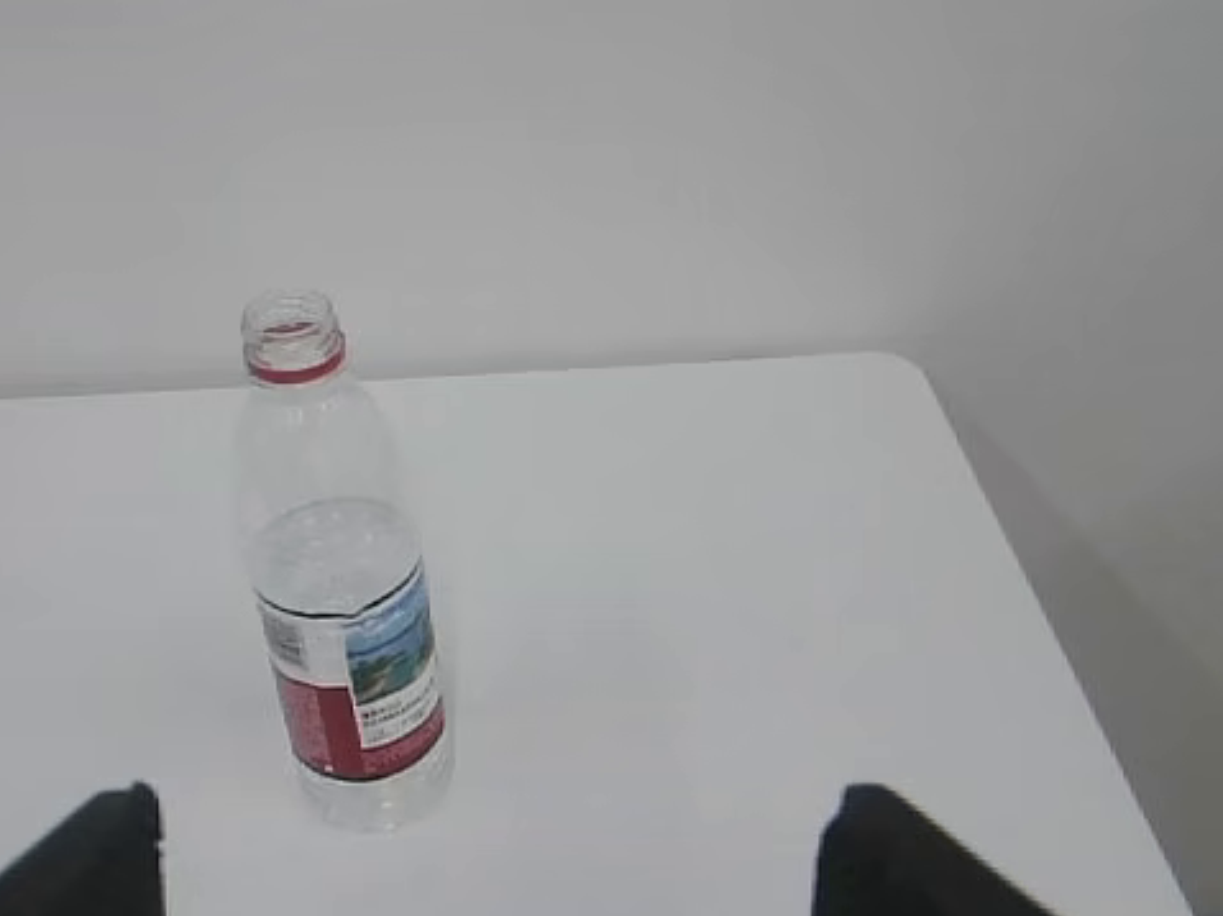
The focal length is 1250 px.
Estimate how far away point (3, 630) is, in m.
0.58
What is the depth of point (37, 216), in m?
0.67
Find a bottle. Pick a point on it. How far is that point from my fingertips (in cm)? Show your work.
Where the fingertips would meet: at (479, 830), depth ≈ 12.1 cm
Bottle: at (339, 569), depth ≈ 40.9 cm
Ahead = object depth - fingertip depth = 40.9 - 12.1 = 28.8 cm
Right of the fingertips ≈ -4.9 cm
Down from the fingertips ≈ -2.5 cm
Total distance = √(ahead² + right² + down²) = √(28.8² + (-4.9)² + (-2.5)²) = 29.3 cm
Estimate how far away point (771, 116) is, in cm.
63.7
